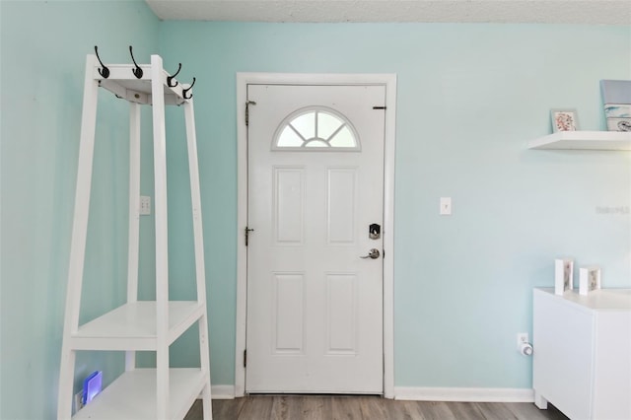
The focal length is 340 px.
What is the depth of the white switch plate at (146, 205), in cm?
195.7
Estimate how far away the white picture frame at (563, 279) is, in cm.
196.9
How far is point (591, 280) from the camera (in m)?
1.96
